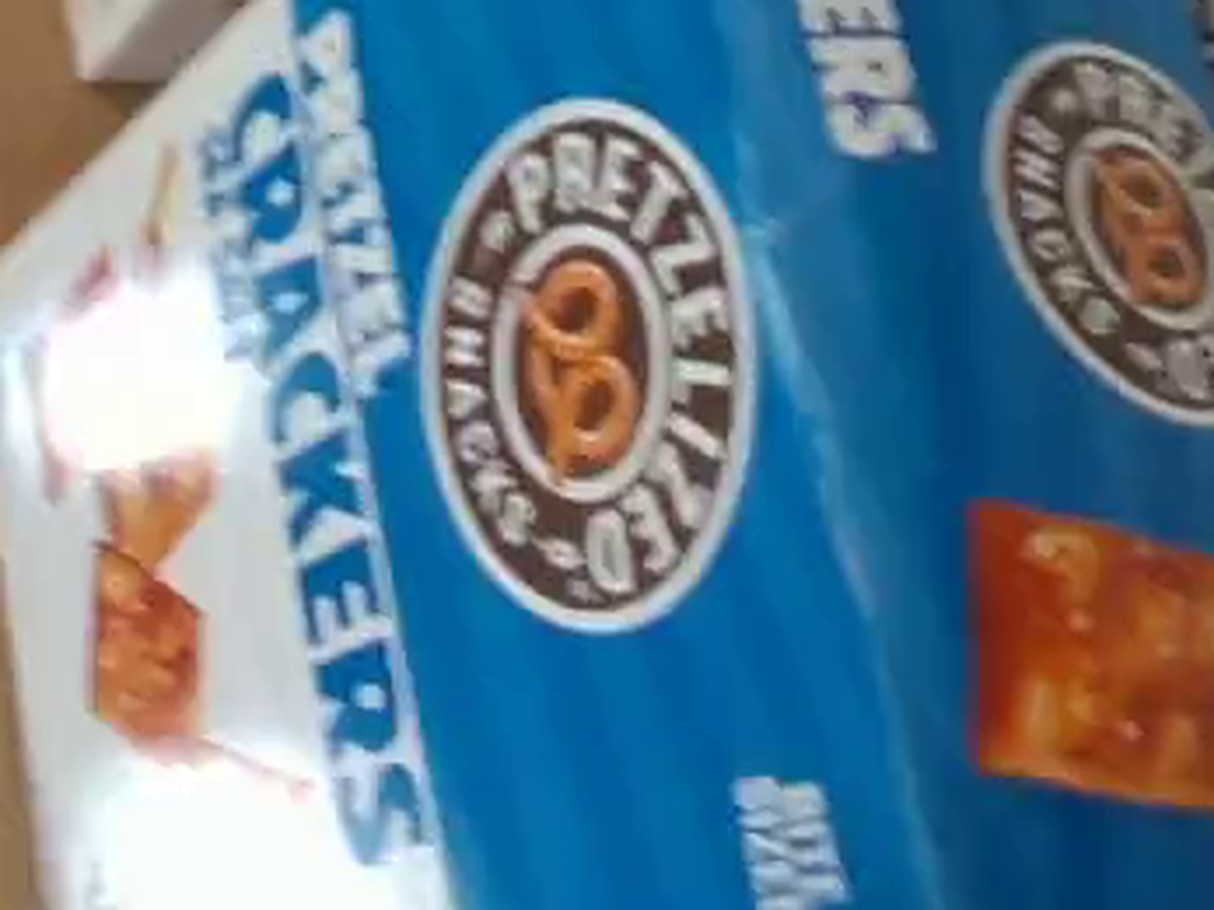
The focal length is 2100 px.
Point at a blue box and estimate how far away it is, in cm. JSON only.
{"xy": [662, 446], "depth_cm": 21.6}
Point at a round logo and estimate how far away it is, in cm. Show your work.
Pixel: (582, 351)
Edges: (573, 102), (599, 630)
Span in the image = √((599 − 573)² + (630 − 102)²) = 529 px
True span ≈ 5.7 cm
Depth = focal length × true span / span in the image = 2100 × 5.7 / 529 = 22.6 cm
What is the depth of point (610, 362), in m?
0.224
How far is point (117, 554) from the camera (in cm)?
32.6
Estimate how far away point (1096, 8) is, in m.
0.231
